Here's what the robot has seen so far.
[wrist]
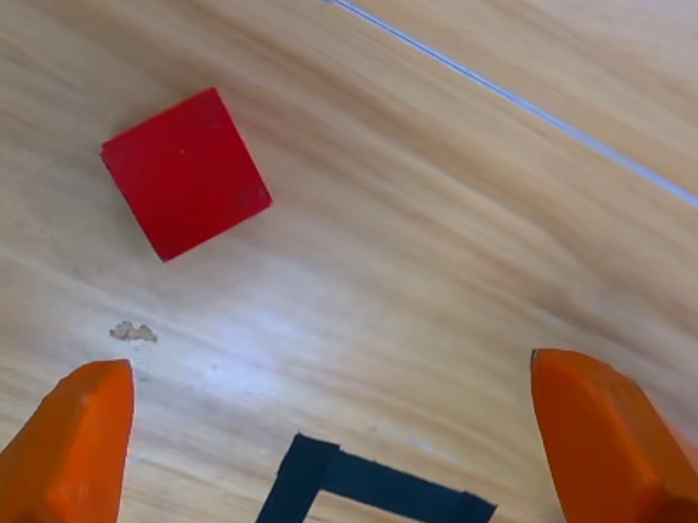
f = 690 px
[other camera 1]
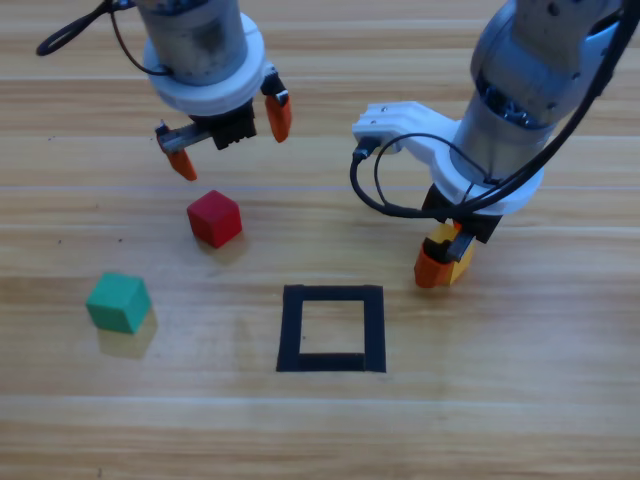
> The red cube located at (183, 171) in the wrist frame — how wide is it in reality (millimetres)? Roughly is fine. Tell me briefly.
That'd be about 39 millimetres.
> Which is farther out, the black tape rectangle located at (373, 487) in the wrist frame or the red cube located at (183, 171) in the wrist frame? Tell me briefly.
The black tape rectangle.
